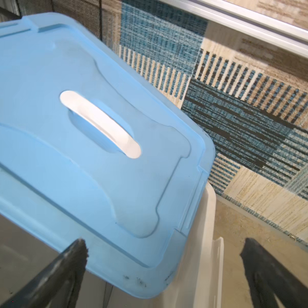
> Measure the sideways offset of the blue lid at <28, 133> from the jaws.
5.3 in to the left or so.
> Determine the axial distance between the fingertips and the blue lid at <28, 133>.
About 4.0 in.
